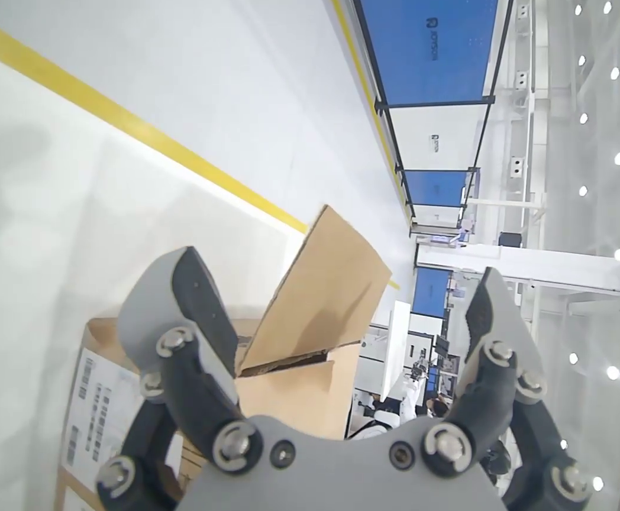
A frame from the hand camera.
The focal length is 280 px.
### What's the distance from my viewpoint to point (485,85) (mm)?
2236 millimetres

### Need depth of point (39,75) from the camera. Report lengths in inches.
26.7 inches

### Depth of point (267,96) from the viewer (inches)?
55.3 inches

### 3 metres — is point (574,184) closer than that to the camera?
No

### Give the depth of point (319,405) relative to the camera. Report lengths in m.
0.262 metres

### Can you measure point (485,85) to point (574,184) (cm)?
451.7 centimetres

